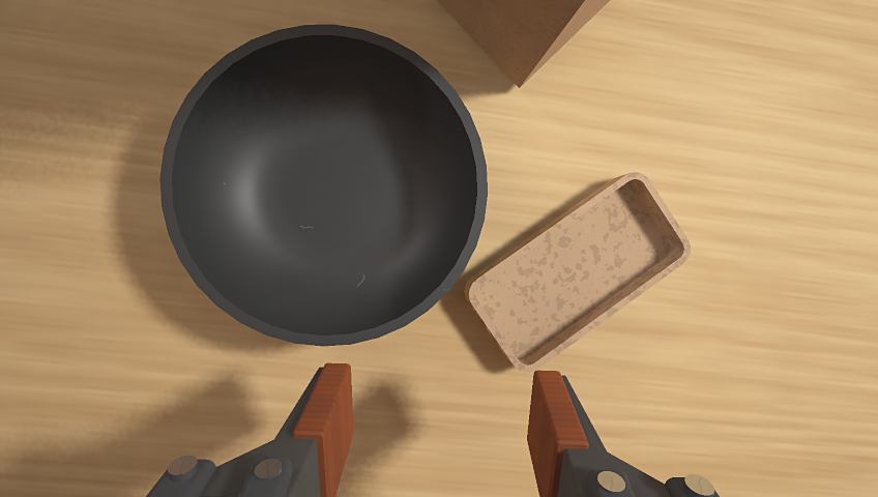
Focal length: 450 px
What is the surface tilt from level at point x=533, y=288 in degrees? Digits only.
0
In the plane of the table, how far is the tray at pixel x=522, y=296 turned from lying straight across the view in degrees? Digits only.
34
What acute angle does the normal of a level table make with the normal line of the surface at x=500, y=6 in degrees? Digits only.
90
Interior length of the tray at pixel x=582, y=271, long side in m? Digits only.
0.07
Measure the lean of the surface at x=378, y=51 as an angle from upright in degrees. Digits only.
12
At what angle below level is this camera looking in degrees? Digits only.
85
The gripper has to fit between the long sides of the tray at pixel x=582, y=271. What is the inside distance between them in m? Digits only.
0.03
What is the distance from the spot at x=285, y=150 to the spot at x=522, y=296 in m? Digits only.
0.09
